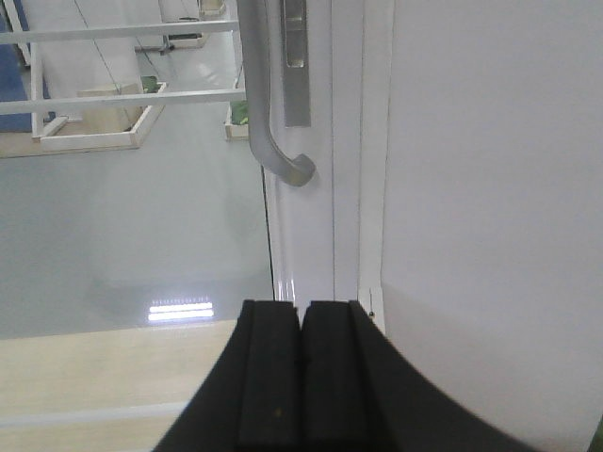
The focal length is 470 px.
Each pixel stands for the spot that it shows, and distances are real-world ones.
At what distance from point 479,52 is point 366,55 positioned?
0.117 m

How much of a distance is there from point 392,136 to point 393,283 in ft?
0.678

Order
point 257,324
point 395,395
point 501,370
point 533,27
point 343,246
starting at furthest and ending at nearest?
point 501,370
point 343,246
point 533,27
point 257,324
point 395,395

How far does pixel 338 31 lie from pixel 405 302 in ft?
1.193

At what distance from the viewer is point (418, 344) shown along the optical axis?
0.669 metres

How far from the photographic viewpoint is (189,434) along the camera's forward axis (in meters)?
0.072

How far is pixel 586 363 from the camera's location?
706 millimetres

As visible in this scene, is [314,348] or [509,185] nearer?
[314,348]

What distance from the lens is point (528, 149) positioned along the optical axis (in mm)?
533

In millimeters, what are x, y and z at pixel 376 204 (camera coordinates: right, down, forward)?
(94, -5, 556)

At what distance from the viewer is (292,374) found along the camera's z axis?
87 millimetres

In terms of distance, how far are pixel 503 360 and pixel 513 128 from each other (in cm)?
36.4

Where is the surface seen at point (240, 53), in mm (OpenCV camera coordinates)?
(-55, -152, 456)

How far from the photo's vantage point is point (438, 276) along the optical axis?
2.006 feet

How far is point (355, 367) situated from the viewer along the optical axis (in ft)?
0.300

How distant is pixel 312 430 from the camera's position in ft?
0.247

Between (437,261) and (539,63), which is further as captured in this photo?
(437,261)

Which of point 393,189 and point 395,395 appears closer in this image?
point 395,395

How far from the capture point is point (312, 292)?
592mm

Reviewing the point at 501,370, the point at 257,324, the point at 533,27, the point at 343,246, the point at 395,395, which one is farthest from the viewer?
the point at 501,370

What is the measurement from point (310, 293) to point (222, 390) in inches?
20.36

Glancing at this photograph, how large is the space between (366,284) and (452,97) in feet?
0.848

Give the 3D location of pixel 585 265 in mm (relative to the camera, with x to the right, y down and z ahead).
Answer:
(380, 75, 618)
